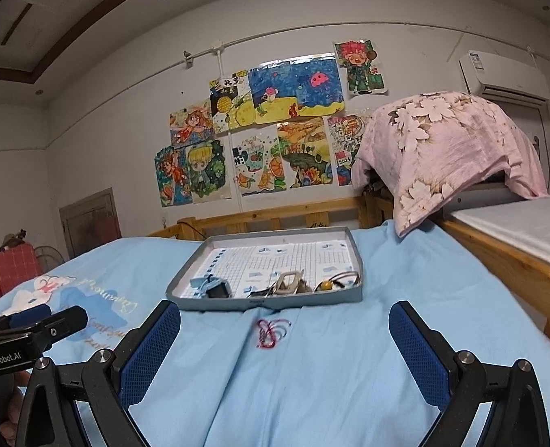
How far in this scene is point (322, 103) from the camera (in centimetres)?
121.4

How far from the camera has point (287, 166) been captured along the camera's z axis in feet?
4.32

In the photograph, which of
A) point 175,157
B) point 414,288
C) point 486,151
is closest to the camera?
point 414,288

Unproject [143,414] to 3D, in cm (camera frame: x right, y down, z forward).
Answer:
(-12.9, 18.2, 16.3)

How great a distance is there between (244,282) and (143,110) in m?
1.55

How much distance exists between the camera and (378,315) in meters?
0.28

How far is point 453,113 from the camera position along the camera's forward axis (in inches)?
18.10

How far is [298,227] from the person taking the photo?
132.4 centimetres

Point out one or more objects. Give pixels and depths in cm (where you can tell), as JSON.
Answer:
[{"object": "pink flowered cloth", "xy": [443, 147], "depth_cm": 44.9}, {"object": "cord", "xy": [327, 285]}, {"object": "wooden rail", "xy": [524, 265]}, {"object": "blue watch", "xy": [214, 287], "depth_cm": 40.9}, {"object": "red thread bracelet", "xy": [268, 332]}]

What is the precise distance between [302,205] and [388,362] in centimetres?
113.4

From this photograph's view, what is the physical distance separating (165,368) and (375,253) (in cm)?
40.8

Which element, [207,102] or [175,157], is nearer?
[207,102]

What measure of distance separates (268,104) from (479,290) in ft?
4.31

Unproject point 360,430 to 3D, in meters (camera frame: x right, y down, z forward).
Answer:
(0.062, 0.152, 0.129)

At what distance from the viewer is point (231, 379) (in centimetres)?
22.7

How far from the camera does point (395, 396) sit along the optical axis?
0.482 ft

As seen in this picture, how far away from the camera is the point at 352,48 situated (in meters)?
1.11

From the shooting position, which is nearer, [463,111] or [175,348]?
[175,348]
